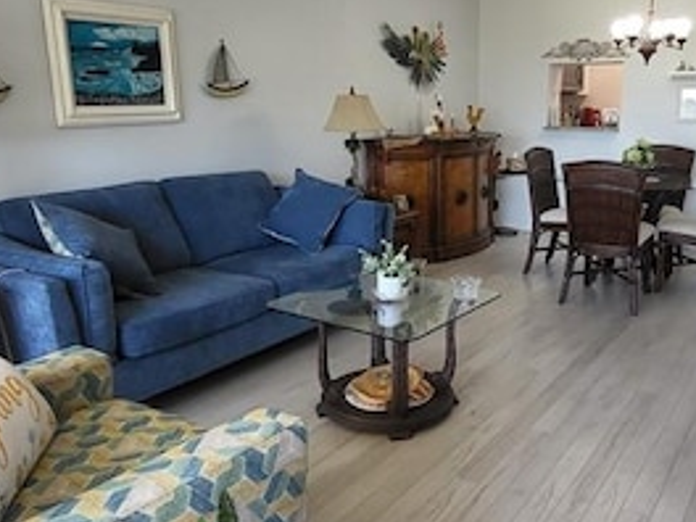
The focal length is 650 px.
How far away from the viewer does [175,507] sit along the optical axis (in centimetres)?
133

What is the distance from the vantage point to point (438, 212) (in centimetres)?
532

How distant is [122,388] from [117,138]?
4.98ft

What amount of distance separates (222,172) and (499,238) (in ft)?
10.3

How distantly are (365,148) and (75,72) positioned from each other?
2.21 meters

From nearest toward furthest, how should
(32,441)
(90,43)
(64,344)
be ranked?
(32,441) → (64,344) → (90,43)

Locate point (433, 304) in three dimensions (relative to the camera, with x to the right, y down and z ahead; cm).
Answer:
(40, 18, 282)

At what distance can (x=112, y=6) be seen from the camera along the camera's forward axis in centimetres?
350

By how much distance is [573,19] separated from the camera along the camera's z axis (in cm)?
589

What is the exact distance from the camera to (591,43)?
19.0 ft

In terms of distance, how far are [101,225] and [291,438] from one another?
182cm

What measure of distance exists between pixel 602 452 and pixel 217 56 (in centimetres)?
312

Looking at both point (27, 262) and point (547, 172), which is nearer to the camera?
point (27, 262)

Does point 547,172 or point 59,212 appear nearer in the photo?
point 59,212

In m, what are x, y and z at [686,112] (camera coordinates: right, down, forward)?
(3.08, -1.35, 5.40)

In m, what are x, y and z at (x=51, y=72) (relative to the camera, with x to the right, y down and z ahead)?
(-1.41, -0.93, 3.34)

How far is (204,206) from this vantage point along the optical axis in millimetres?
3849

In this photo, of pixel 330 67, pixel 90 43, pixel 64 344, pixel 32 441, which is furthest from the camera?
pixel 330 67

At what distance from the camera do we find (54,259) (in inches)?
107

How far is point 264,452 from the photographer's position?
4.92 ft

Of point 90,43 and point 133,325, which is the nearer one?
point 133,325

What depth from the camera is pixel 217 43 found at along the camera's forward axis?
13.3 ft

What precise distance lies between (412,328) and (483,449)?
0.55m
